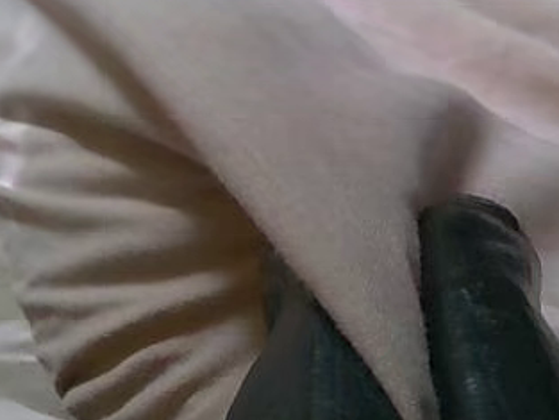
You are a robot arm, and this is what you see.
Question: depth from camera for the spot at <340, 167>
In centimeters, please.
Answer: Close to 8.2 centimeters.

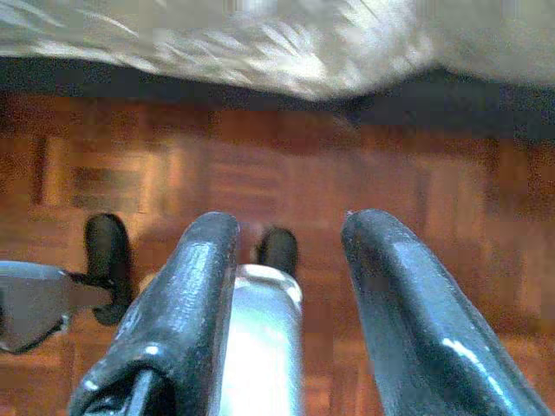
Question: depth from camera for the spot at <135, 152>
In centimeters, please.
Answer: Close to 66.1 centimeters.

